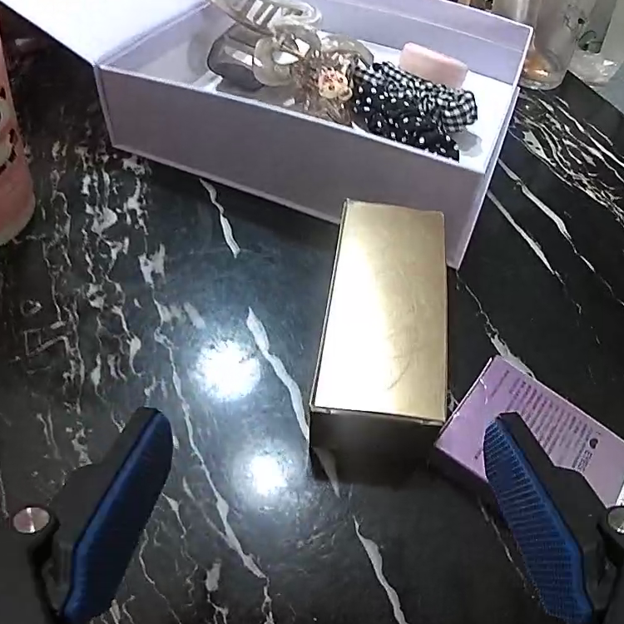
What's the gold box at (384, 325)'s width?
approx. 0.043 m
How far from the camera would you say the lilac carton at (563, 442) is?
approx. 0.175 m
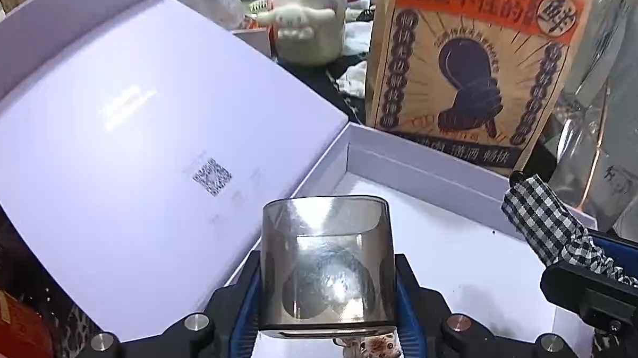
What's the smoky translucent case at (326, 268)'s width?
approx. 0.041 m
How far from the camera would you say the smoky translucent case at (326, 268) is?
approx. 0.094 m
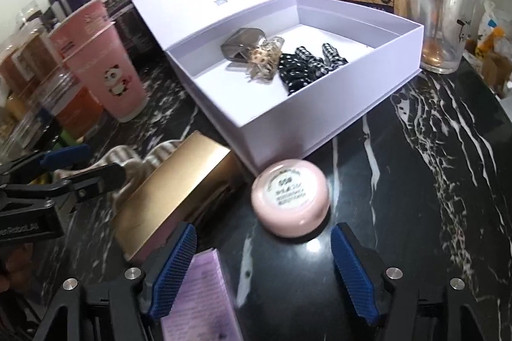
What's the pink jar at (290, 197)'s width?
approx. 0.048 m
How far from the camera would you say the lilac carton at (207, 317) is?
approx. 0.111 m
